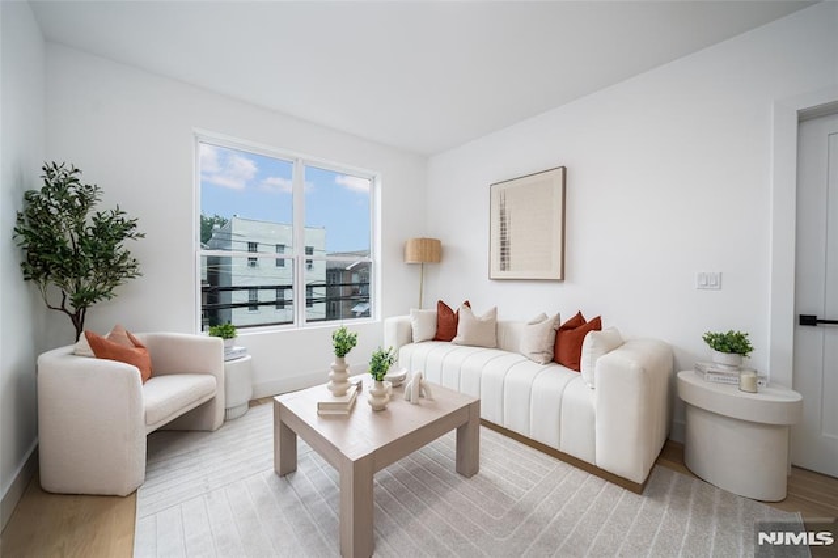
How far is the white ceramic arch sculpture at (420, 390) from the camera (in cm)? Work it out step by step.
Opposite edges: (417, 372), (417, 404)
Physical size ≈ 19.3 cm
Apparent size = 404 − 372 = 32 px
Focal length ≈ 310 px
Distance from the camera = focal length × physical size / apparent size = 310 × 19.3 / 32 = 187.0 cm
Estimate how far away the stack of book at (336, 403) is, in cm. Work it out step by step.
Opposite edges: (316, 410), (359, 391)
Physical size ≈ 25.0 cm
Apparent size = √((359 − 316)² + (410 − 391)²) = 47 px
Distance from the camera = focal length × physical size / apparent size = 310 × 25.0 / 47 = 164.9 cm
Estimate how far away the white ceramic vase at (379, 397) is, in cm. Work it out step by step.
Opposite edges: (379, 381), (379, 411)
Physical size ≈ 16.5 cm
Apparent size = 411 − 381 = 30 px
Distance from the camera = focal length × physical size / apparent size = 310 × 16.5 / 30 = 170.5 cm
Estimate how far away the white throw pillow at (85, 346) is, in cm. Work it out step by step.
Opposite edges: (84, 331), (84, 356)
Physical size ≈ 14.4 cm
Apparent size = 356 − 331 = 25 px
Distance from the camera = focal length × physical size / apparent size = 310 × 14.4 / 25 = 178.6 cm
